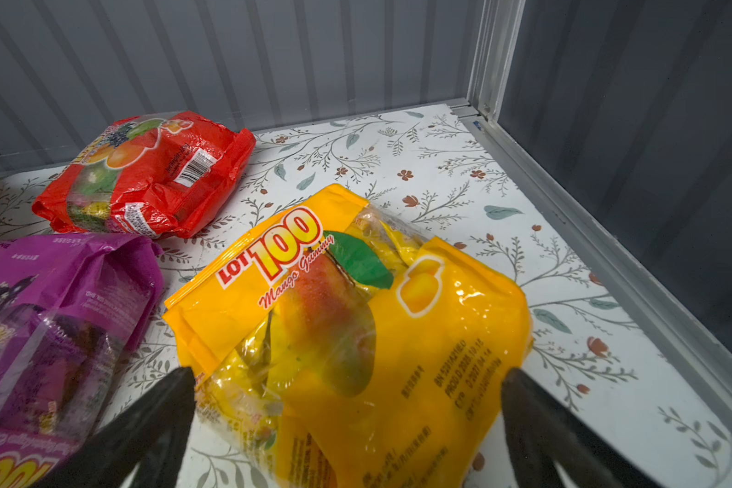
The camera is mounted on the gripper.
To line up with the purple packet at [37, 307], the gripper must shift left.
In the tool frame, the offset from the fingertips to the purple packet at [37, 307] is 17 cm left, 4 cm down and 7 cm forward.
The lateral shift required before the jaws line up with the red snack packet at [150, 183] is 17 cm left.
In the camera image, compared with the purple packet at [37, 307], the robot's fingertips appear lower.
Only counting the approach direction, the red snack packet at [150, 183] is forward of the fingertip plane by 19 cm.
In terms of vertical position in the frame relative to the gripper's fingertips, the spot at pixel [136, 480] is further down.
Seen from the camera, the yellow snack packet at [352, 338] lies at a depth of 14 cm.
